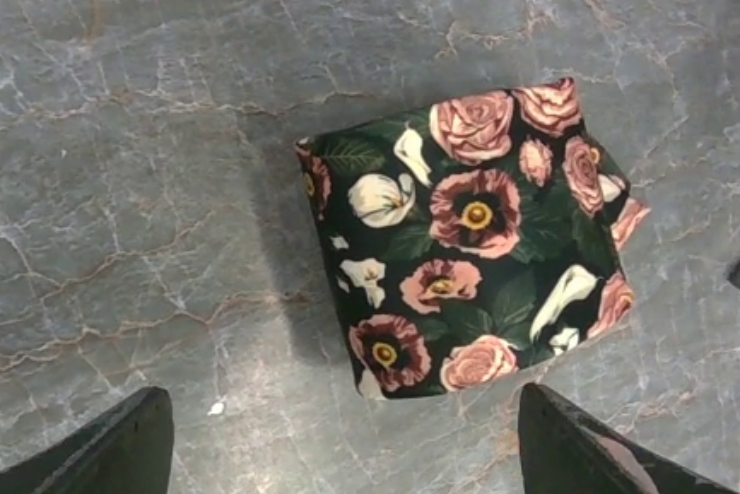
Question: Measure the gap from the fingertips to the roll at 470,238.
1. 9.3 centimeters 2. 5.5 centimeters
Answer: 2

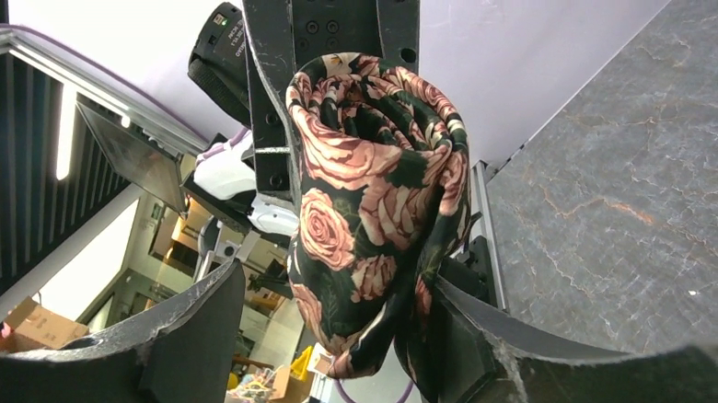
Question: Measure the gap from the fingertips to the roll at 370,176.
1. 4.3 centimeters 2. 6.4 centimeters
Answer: 2

